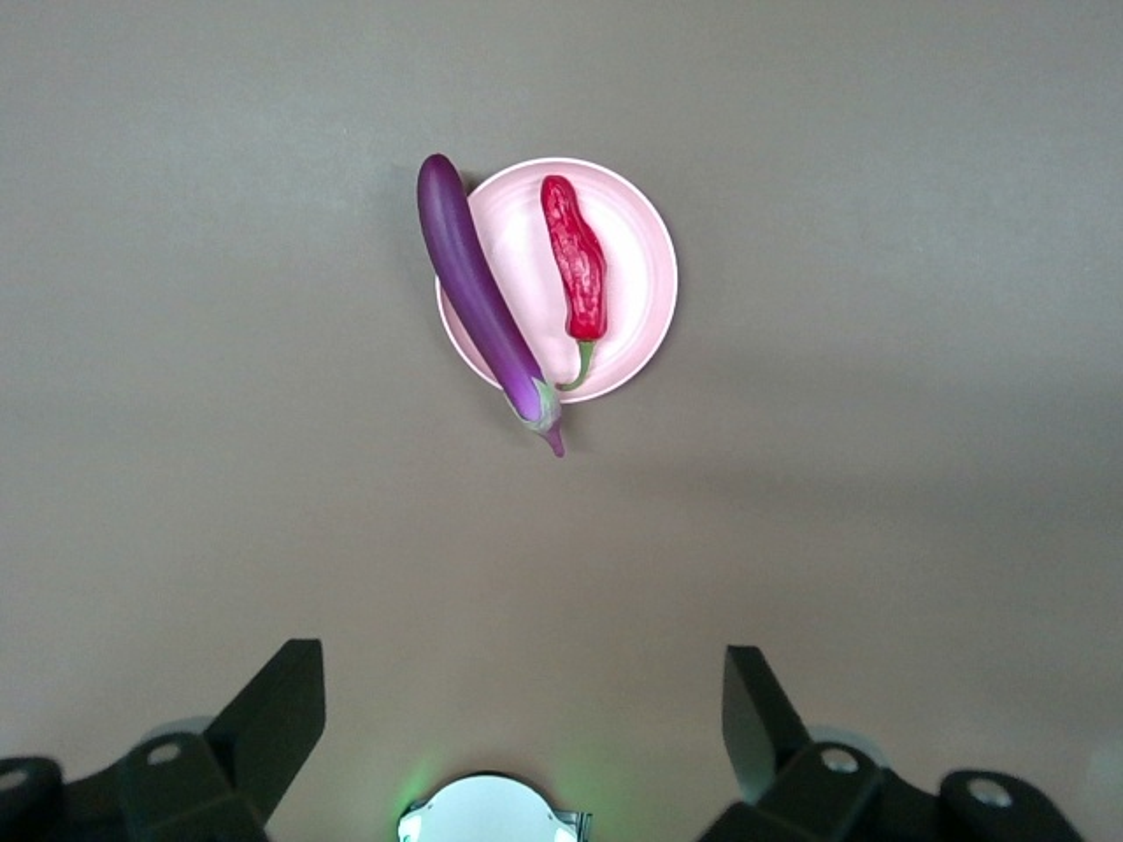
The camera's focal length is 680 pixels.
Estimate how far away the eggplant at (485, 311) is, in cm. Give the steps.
Real span ~ 22.9 cm
Edges: (421, 165), (542, 438)
Apparent span = sqrt((542 - 421)**2 + (438 - 165)**2) = 299 px
Distance from the camera = focal length * real span / apparent span = 680 * 22.9 / 299 = 52.1 cm
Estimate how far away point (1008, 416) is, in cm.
61.2
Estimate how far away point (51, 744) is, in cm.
69.8
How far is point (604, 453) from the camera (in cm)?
62.1
